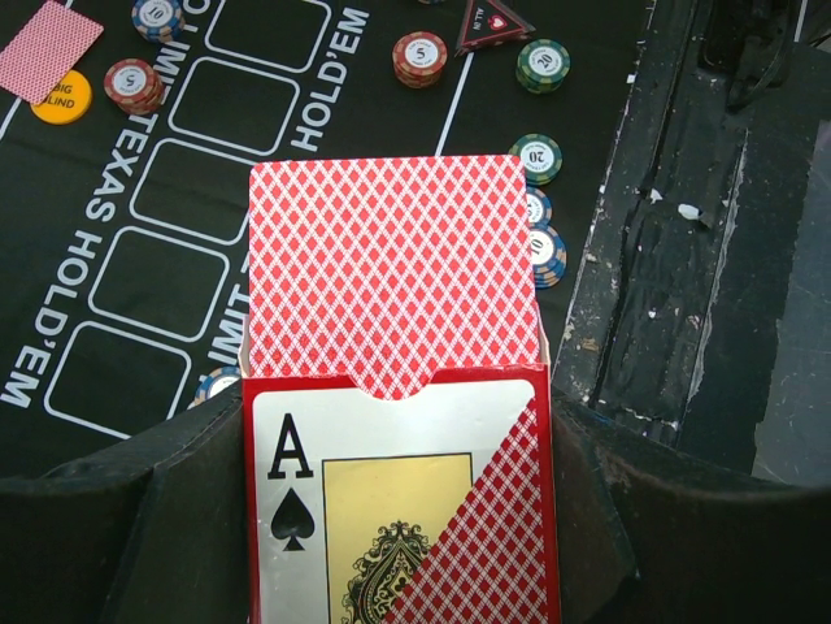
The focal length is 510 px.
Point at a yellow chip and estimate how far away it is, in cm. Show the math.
Location: (68, 103)
Edge pixels: (44, 121), (88, 82)
Apparent span = √((88 - 44)² + (121 - 82)²) = 59 px
True span ≈ 4.7 cm
Depth = focal length × true span / apparent span = 510 × 4.7 / 59 = 40.6 cm
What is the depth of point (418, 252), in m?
0.114
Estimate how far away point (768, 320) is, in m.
0.383
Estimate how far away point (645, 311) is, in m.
0.388
